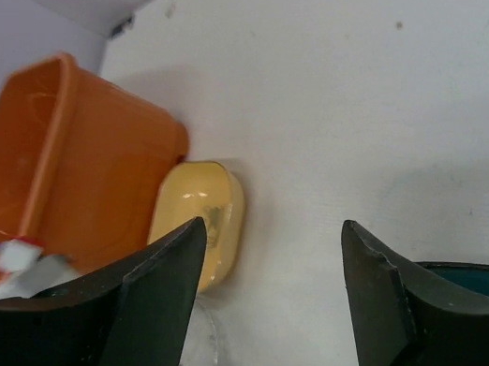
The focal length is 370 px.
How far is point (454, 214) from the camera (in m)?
0.263
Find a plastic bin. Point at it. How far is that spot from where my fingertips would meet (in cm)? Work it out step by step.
Where the fingertips would meet: at (273, 229), depth ≈ 14.9 cm
Plastic bin: at (83, 153), depth ≈ 39.1 cm
Ahead = object depth − fingertip depth = 39.1 − 14.9 = 24.2 cm
Right of the fingertips ≈ -21.4 cm
Down from the fingertips ≈ -5.3 cm
Total distance = √(ahead² + right² + down²) = √(24.2² + (-21.4)² + (-5.3)²) = 32.7 cm
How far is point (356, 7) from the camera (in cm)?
36.9
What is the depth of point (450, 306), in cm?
6.5
